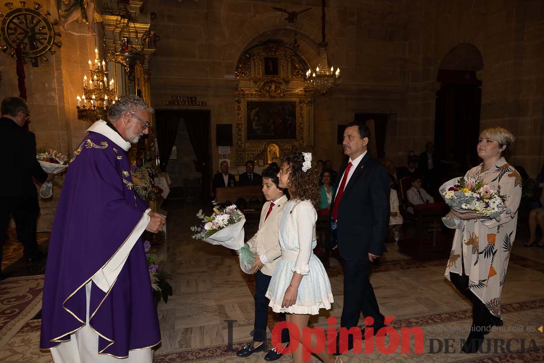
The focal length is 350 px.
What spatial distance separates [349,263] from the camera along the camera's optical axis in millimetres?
2951

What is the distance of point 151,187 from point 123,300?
10.3 feet

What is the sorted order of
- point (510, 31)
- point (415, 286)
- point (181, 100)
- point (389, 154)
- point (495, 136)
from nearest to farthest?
point (495, 136), point (415, 286), point (510, 31), point (181, 100), point (389, 154)

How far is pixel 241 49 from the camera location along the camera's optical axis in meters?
11.8

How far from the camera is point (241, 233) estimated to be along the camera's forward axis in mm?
2781

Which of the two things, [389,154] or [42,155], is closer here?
[42,155]

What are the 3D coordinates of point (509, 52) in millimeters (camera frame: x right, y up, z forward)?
(6252, 3386, 9250)

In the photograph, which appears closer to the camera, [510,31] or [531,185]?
[531,185]

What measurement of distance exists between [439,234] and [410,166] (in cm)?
451

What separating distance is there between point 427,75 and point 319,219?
9.63 meters

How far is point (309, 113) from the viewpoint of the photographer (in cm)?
1437

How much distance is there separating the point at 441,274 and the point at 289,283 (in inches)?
142

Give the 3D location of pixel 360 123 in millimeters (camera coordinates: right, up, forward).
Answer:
(776, 506, 3074)

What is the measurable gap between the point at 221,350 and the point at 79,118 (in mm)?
4208

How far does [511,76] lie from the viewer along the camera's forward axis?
924 centimetres

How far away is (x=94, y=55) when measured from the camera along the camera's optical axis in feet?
20.1

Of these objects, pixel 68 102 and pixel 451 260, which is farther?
pixel 68 102

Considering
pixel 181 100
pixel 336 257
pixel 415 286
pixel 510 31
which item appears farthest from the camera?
pixel 181 100

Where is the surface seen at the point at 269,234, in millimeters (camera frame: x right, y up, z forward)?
(-20, -426, 2809)

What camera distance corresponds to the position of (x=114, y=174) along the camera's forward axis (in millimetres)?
2338

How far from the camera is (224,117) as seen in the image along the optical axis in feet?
39.1

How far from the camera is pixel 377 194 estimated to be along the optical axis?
293 cm

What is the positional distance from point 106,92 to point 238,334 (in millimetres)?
4025
